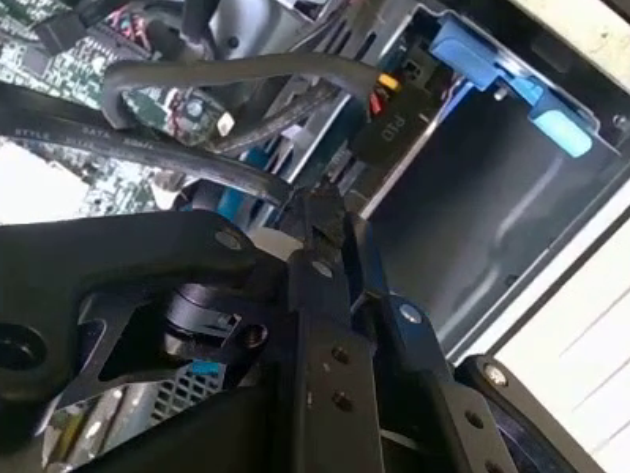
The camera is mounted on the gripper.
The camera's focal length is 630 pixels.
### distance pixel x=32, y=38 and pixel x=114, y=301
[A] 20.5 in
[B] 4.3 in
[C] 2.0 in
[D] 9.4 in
D

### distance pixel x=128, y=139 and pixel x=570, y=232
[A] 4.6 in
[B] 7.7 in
A

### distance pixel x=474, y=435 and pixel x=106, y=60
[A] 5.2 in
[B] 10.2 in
B

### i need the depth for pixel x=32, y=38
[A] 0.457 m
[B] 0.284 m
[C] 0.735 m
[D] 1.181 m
B

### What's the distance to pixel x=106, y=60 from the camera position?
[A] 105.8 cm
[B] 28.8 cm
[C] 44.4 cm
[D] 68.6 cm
B

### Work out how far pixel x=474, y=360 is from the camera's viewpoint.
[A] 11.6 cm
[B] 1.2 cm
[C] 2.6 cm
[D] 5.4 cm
A

